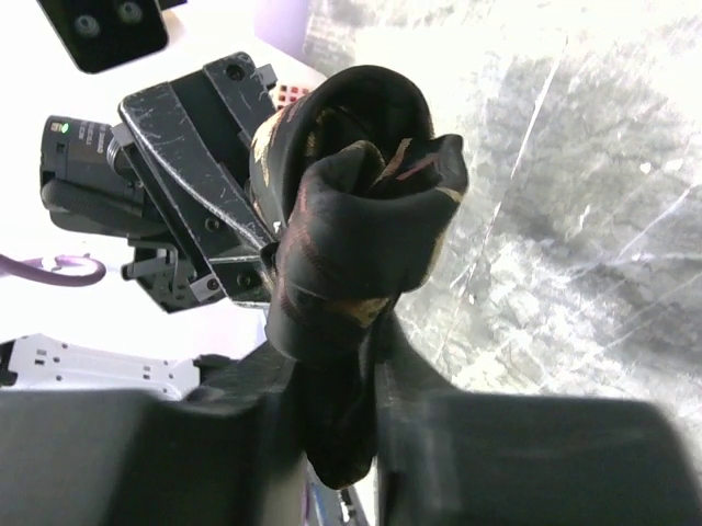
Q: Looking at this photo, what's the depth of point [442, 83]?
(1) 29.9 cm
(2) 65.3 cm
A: (1)
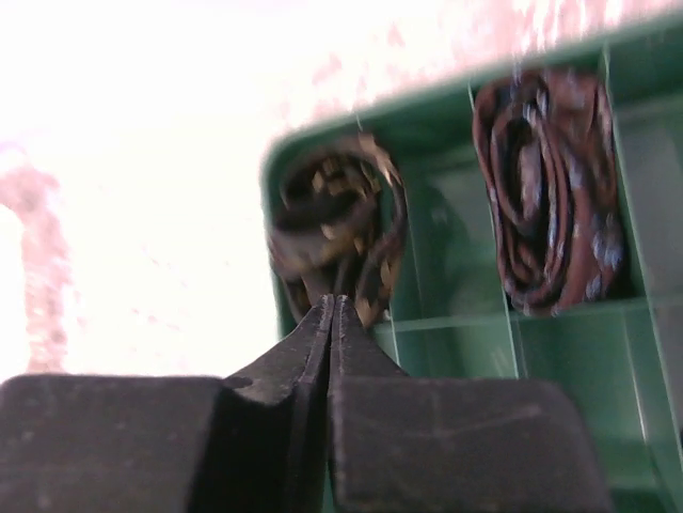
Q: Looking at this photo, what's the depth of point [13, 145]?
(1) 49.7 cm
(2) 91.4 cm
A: (1)
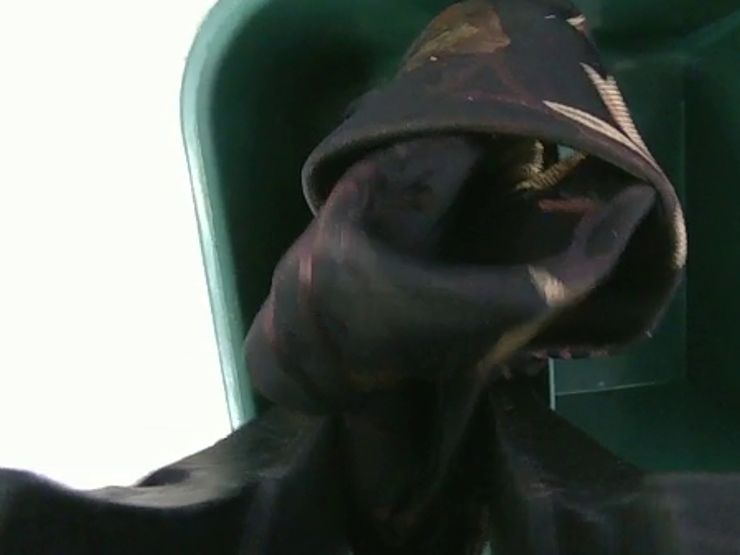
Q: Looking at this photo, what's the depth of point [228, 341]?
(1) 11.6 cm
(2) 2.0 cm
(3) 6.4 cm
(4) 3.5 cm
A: (1)
